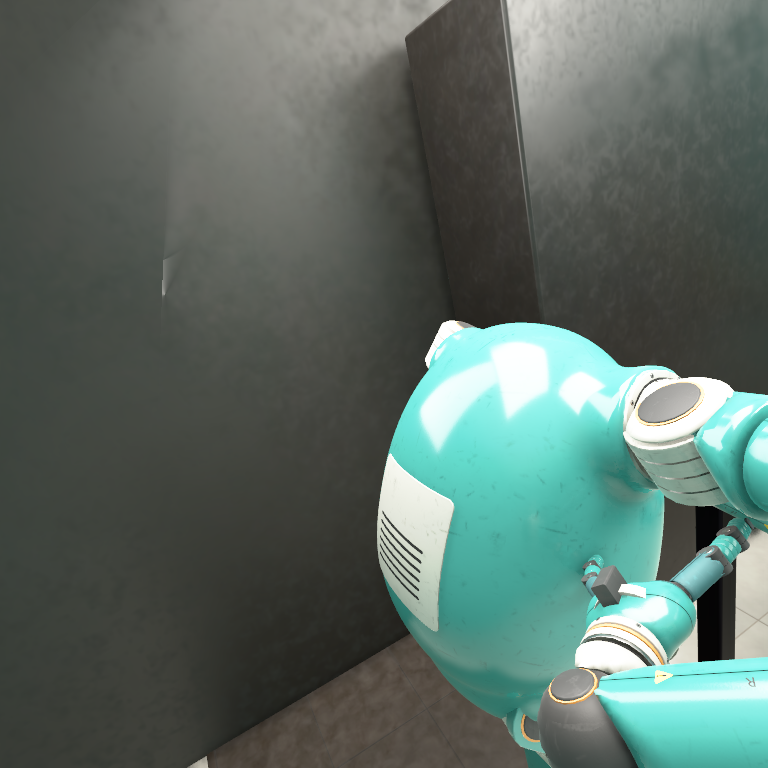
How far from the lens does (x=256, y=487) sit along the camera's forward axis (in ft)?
4.582

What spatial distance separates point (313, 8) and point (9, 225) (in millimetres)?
842

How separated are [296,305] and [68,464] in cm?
66.4

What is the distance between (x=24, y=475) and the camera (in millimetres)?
1149

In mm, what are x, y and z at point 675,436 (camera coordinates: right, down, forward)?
(269, 48, 464)

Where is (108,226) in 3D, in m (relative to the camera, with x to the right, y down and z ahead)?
(-0.610, -0.349, 1.113)

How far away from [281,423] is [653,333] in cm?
102.8

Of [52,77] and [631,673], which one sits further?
[52,77]

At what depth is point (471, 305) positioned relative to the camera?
1.401 metres

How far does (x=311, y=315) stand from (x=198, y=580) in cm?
79.2

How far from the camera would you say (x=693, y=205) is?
1.291 m

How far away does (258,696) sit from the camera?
1.550 metres

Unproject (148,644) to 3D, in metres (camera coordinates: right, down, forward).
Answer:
(-0.638, 0.706, 1.363)

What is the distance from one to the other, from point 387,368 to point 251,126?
71.6 cm

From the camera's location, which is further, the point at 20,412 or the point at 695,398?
the point at 20,412

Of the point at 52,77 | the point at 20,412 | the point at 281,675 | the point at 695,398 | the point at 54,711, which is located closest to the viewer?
the point at 695,398

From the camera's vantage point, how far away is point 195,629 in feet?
4.633

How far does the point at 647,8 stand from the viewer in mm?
1093

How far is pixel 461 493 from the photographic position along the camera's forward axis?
1.938 feet

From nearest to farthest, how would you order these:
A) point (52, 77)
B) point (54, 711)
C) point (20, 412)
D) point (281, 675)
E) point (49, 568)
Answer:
point (52, 77) < point (20, 412) < point (49, 568) < point (54, 711) < point (281, 675)

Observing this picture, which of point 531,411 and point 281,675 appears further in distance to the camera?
point 281,675

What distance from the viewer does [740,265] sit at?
1428mm

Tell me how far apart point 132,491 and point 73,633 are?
1.296 ft
